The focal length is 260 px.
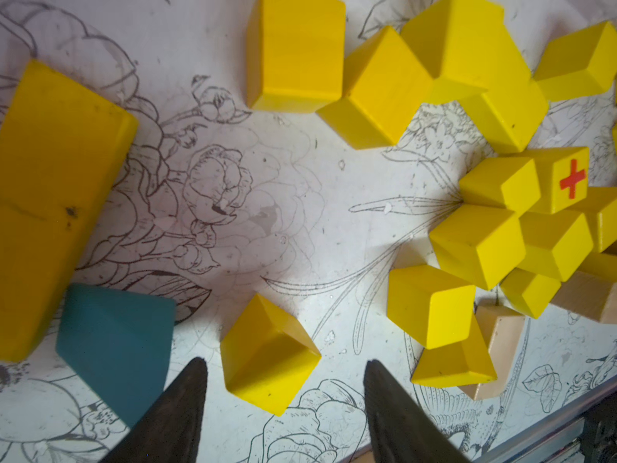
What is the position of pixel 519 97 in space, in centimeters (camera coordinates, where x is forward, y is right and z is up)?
(14.7, 11.2, 6.7)

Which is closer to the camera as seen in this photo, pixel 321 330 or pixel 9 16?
pixel 9 16

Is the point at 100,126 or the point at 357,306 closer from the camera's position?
the point at 100,126

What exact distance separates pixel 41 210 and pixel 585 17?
0.301m

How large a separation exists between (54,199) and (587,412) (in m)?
0.456

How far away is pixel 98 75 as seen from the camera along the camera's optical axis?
0.287ft

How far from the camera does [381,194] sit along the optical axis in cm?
14.4

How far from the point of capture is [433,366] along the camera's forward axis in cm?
17.3

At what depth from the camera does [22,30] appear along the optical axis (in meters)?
0.077

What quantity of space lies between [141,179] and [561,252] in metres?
0.225

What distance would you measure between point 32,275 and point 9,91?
0.194 feet

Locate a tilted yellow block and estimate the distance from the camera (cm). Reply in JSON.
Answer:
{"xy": [270, 356], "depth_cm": 10.4}

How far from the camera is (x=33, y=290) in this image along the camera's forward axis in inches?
3.16

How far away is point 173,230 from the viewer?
0.107 metres

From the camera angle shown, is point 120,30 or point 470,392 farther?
point 470,392

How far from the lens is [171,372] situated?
11.9cm

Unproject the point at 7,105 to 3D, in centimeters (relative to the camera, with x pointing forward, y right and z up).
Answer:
(7.9, -10.2, 4.0)

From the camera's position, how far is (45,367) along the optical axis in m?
0.099
